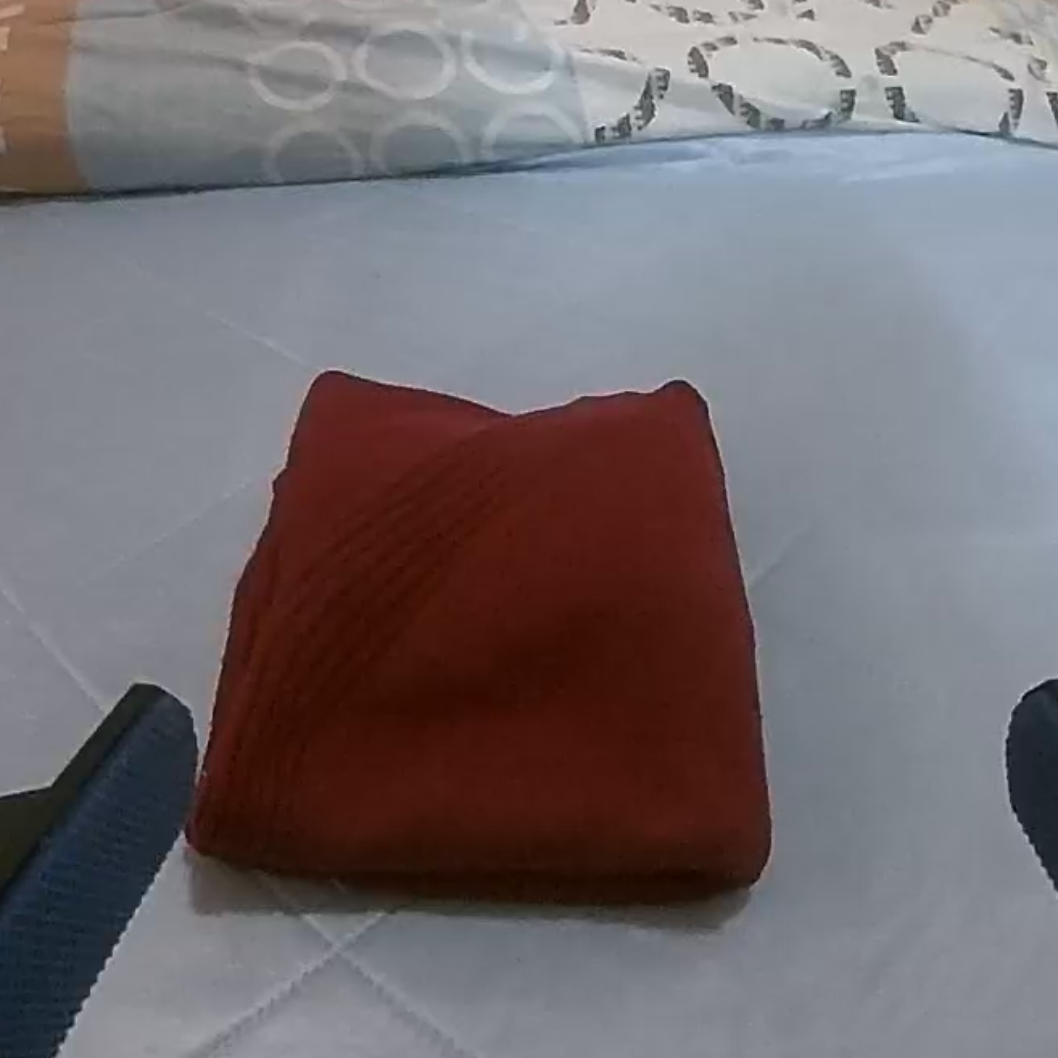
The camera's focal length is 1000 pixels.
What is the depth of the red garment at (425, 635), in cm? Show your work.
Actual size ~ 20.4 cm
Opposite edges: (230, 630), (752, 646)
Size in pixels = sqrt((752 - 230)**2 + (646 - 630)**2) = 522 px
Distance from the camera = focal length * actual size / size in pixels = 1000 * 20.4 / 522 = 39.1 cm
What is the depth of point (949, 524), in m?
0.516
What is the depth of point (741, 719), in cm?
34.8
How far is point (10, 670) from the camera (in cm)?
40.4
